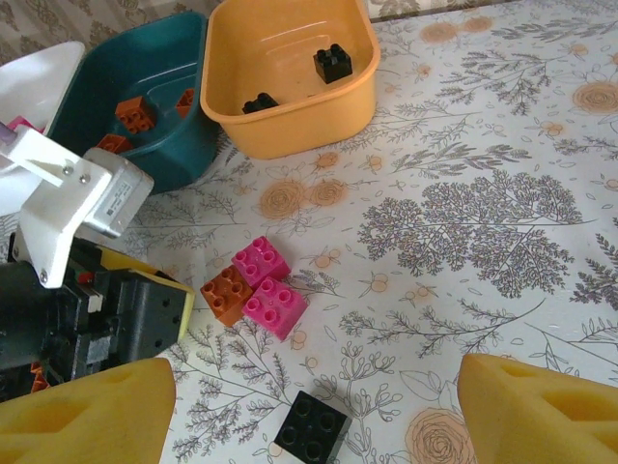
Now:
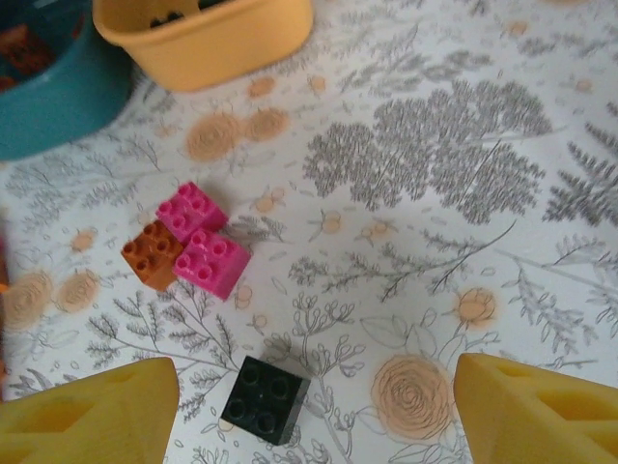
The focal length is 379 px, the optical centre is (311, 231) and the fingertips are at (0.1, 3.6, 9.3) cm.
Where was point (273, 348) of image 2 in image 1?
[321, 388]
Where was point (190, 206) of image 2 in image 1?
[262, 257]
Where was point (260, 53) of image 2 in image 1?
[328, 133]
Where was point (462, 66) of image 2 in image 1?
[503, 157]
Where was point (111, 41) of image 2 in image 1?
[211, 117]
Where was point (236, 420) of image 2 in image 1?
[287, 446]
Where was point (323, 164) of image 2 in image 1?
[376, 232]
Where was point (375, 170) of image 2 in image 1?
[420, 241]
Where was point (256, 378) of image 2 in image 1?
[307, 411]
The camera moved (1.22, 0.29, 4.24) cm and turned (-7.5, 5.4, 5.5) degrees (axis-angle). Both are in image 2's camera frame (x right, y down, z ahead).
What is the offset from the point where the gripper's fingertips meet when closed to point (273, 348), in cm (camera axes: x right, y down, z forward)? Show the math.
Same point in image 1: (321, 388)
Lens distortion: small
Corrected for the turn = (321, 388) rotated by (7.5, -5.4, -5.5) degrees = (298, 333)
Disparity in x = 298 - 273 = 25 px
Pixels from centre = 298 - 311 = -13 px
Depth = (focal length * move right - pixels from centre * move ahead) / disparity = (379 * 1.22 - (-13) * 4.24) / 25 = (462.38 - (-55.12)) / 25 = 517.5 / 25 = 20.7 cm
Right of the camera = (x - centre x) * depth / focal length = (273 - 311) * 20.7 / 379 = -2.1 cm
Down from the camera = (y - centre y) * depth / focal length = (348 - 231) * 20.7 / 379 = 6.4 cm
From the fingertips = (right, down, depth) - fingertips = (-2.1, 6.4, 20.7) - (0.1, 3.6, 9.3) = (-2.2, 2.8, 11.4) cm
Between the fingers? no
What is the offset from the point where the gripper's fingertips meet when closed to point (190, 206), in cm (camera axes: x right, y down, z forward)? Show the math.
Same point in image 1: (262, 257)
Lens distortion: small
Corrected for the turn = (262, 257) rotated by (7.5, -5.4, -5.5) degrees = (226, 214)
Disparity in x = 226 - 190 = 36 px
Pixels from centre = 226 - 311 = -85 px
Depth = (focal length * move right - pixels from centre * move ahead) / disparity = (379 * 1.22 - (-85) * 4.24) / 36 = (462.38 - (-360.4)) / 36 = 822.78 / 36 = 22.9 cm
Right of the camera = (x - centre x) * depth / focal length = (190 - 311) * 22.9 / 379 = -7.3 cm
Down from the camera = (y - centre y) * depth / focal length = (206 - 231) * 22.9 / 379 = -1.5 cm
From the fingertips = (right, down, depth) - fingertips = (-7.3, -1.5, 22.9) - (0.1, 3.6, 9.3) = (-7.4, -5.1, 13.6) cm
Between the fingers? no
